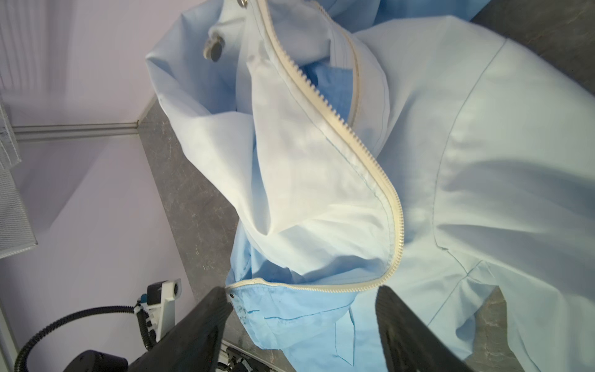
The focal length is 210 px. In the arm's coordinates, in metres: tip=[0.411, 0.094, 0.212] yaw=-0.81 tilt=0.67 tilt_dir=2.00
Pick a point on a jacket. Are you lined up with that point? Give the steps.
Jacket: pixel (483, 161)
Where the gripper would land, going straight down: (363, 226)
Error right in the image ≈ 0.068 m
Error up in the image ≈ 0.043 m
Image right, in the arm's axes = (cos(yaw), sin(yaw)) = (cos(-0.81), sin(-0.81)) = (0.689, -0.724)
Image up, in the arm's axes = (-sin(yaw), cos(yaw)) = (0.724, 0.689)
Move = error right × image right + error up × image up = 0.068 × (0.689, -0.724) + 0.043 × (0.724, 0.689) = (0.078, -0.020) m
Target = tip + move = (0.411, 0.094) + (0.078, -0.020) = (0.489, 0.074) m
Length of the move = √(0.078² + (-0.020)²) = 0.081 m
Lined up (within 0.02 m)? 0.081 ≥ 0.02, so no
